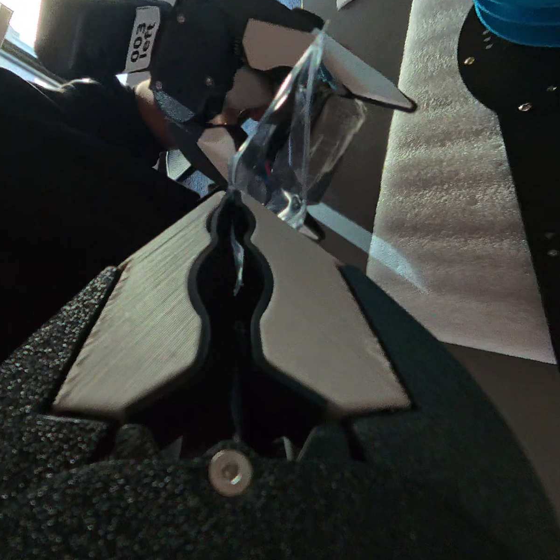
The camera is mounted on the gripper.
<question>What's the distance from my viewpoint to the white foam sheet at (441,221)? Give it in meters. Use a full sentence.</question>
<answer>The camera sees the white foam sheet at (441,221) at a depth of 0.256 meters.</answer>
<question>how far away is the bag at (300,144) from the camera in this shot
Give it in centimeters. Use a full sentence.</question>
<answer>In camera coordinates, the bag at (300,144) has a depth of 14.0 centimeters.</answer>
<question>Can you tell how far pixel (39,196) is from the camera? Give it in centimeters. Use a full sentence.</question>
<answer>Pixel (39,196) appears at a camera distance of 29.0 centimeters.</answer>
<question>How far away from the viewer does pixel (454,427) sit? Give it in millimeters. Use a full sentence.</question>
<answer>Along the camera's viewing axis, pixel (454,427) is 68 millimeters out.</answer>
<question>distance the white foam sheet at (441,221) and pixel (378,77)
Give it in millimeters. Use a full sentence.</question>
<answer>The estimated distance from pixel (378,77) to the white foam sheet at (441,221) is 112 millimeters.</answer>
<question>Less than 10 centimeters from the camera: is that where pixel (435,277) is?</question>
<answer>no</answer>
